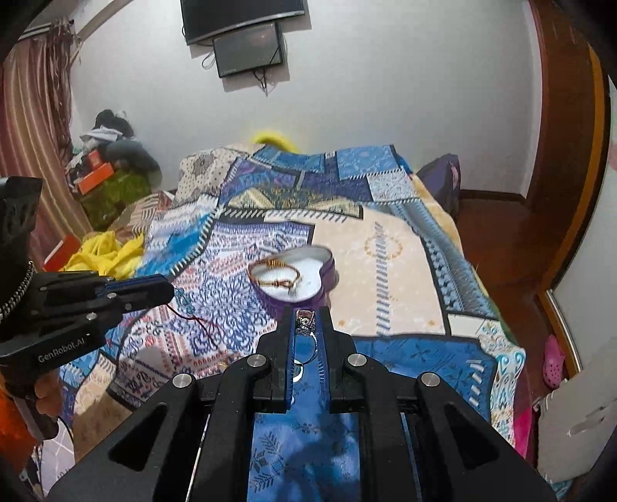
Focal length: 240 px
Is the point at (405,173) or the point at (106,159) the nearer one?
The point at (405,173) sits closer.

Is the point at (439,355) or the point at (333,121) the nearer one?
The point at (439,355) sits closer.

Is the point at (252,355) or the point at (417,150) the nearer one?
The point at (252,355) sits closer.

